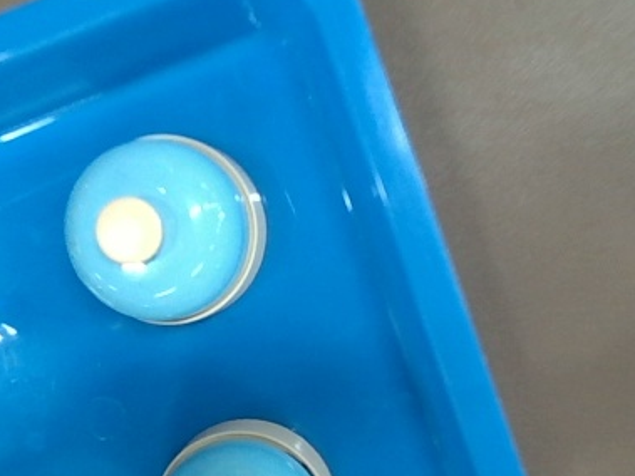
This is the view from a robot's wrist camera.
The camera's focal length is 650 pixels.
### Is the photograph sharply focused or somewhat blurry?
Somewhat blurry

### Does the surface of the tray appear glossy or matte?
Glossy, with bright reflections

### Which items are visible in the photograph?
Two light blue, rounded objects with pale rims are visible in a blue tray, which rests on a brownish-grey surface.

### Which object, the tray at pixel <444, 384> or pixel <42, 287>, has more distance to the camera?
pixel <42, 287>

